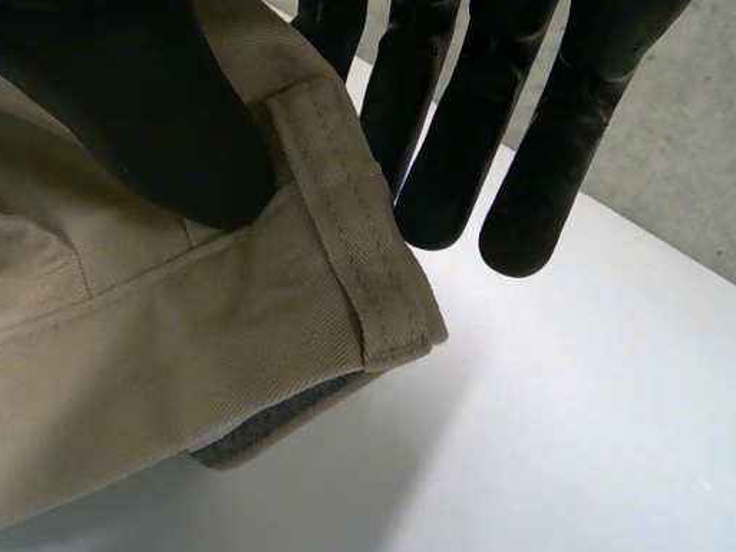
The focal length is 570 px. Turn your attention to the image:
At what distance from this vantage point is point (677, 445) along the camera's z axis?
28.7 cm

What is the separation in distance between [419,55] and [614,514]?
199 millimetres

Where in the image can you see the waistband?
(105,349)

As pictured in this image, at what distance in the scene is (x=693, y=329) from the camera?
413 millimetres

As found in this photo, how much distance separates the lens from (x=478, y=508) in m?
0.217

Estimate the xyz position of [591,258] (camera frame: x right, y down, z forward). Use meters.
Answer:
(0.175, -0.014, 0.450)

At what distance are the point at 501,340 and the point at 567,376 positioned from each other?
1.46 inches

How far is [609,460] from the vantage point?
257mm

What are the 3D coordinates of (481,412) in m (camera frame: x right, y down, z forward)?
(0.050, 0.060, 0.255)

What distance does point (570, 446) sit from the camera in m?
0.255

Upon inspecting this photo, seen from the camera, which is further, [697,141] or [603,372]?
[697,141]

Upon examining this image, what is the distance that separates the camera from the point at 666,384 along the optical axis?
1.087 ft

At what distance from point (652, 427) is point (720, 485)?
37 millimetres

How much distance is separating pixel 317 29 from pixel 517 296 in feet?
0.781

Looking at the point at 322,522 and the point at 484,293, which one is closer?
the point at 322,522

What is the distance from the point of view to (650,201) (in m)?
0.577

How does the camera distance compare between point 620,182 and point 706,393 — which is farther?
point 620,182

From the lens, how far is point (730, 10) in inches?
19.51
